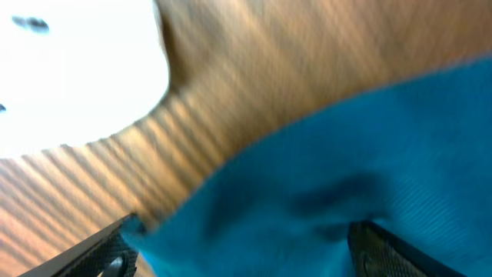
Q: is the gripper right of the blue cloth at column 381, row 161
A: No.
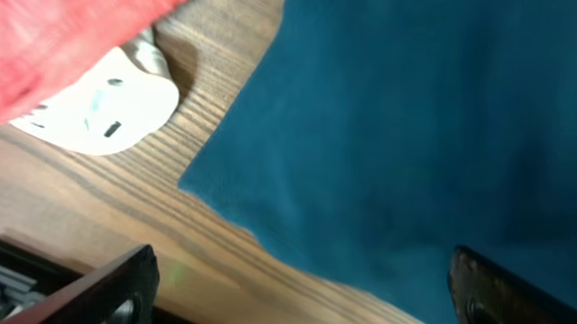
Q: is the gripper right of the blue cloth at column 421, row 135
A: No.
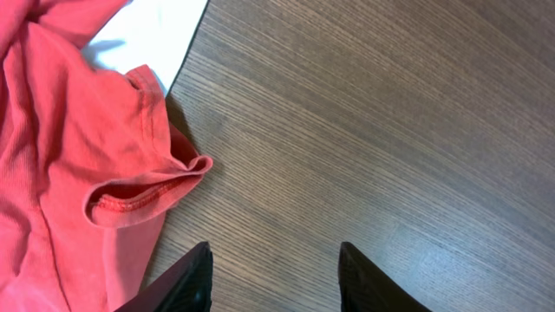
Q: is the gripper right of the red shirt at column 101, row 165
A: Yes.
